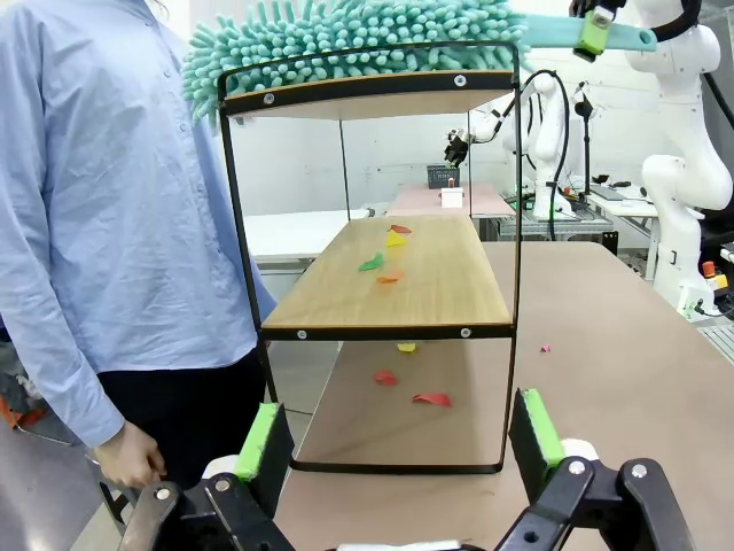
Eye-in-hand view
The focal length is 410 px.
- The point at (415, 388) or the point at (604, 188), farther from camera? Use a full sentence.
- As for the point at (415, 388) and the point at (604, 188), the farther away is the point at (604, 188).
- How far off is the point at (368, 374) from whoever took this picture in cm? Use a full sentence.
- The point at (368, 374) appears at a camera distance of 53.7 cm.
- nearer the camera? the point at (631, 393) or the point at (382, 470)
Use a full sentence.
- Looking at the point at (631, 393) and the point at (382, 470), the camera sits closer to the point at (382, 470).
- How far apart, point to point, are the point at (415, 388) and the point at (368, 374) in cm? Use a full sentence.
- The actual distance between the point at (415, 388) and the point at (368, 374) is close to 7.1 cm.
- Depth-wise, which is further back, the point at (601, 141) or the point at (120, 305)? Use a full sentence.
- As for the point at (601, 141) and the point at (120, 305), the farther away is the point at (601, 141).
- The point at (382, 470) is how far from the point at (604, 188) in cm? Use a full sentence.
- As the crow flies, the point at (604, 188) to the point at (382, 470) is 255.4 cm.
